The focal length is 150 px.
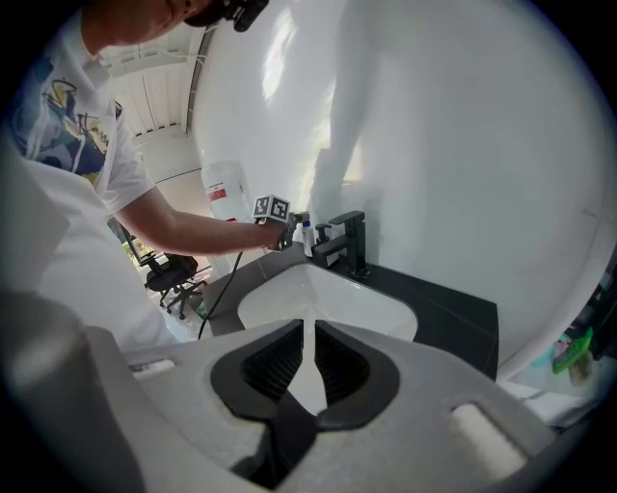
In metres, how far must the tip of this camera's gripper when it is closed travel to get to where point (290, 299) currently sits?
0.382

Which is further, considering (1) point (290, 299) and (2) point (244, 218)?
(2) point (244, 218)

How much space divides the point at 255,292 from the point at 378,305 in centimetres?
37.3

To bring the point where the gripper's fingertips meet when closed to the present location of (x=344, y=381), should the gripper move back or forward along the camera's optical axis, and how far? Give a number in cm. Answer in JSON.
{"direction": "back", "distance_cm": 4.0}

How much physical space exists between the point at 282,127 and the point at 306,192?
280 mm

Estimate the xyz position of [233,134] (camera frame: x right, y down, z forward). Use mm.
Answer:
(-517, -765, 769)

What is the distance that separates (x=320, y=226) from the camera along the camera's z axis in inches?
17.97

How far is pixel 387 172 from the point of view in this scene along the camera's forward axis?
0.310 meters

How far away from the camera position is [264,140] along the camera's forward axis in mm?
580

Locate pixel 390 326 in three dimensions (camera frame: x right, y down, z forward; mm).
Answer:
(205, 203, 318)

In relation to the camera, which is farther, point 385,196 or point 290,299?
point 290,299

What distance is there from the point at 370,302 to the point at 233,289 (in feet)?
1.458

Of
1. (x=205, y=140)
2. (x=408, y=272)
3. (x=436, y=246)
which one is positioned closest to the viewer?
(x=436, y=246)

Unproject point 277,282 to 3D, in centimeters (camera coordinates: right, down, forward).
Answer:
(-11.7, 12.4, 49.7)

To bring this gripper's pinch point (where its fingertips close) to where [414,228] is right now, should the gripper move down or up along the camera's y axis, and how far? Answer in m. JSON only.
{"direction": "up", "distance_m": 0.100}

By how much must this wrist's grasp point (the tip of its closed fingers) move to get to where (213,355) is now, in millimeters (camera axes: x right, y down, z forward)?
(-39, -2, -55)

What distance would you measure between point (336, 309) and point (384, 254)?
22.2 cm

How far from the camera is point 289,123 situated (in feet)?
1.445

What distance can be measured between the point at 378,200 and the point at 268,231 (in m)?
0.312

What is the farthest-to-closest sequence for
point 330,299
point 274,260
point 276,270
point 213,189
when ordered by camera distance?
point 213,189, point 274,260, point 276,270, point 330,299

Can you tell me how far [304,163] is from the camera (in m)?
0.487

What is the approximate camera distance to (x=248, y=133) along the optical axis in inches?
25.54

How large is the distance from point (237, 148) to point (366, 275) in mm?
1068

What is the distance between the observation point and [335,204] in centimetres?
47.2

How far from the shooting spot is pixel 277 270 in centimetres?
54.0

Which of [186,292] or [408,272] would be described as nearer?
[408,272]

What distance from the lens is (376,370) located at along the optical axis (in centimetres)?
4.7
